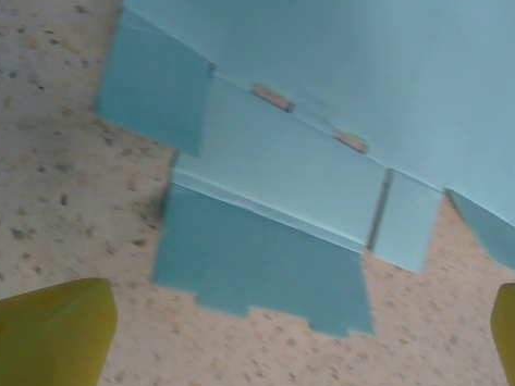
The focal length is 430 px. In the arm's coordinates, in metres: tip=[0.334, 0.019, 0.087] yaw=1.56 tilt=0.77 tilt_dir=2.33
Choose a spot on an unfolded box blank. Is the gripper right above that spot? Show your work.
Unfolded box blank: pixel (363, 72)
Going straight down, the gripper lands at: (198, 252)
Error right in the picture: about 0.083 m
Error up in the picture: about 0.074 m
Picture right, in the arm's axes = (cos(yaw), sin(yaw)) = (cos(1.56), sin(1.56)) = (0.011, 1.000)
Picture up, in the arm's axes = (-sin(yaw), cos(yaw)) = (-1.000, 0.011)
Move = error right * picture right + error up * picture up = 0.083 * (0.011, 1.000) + 0.074 * (-1.000, 0.011) = (-0.073, 0.084) m
New position = tip + move = (0.334, 0.019) + (-0.073, 0.084) = (0.261, 0.103) m
Distance to move = sqrt((-0.073)^2 + 0.084^2) = 0.111 m
Lined up (within 0.02 m)? 0.111 >= 0.02, so no
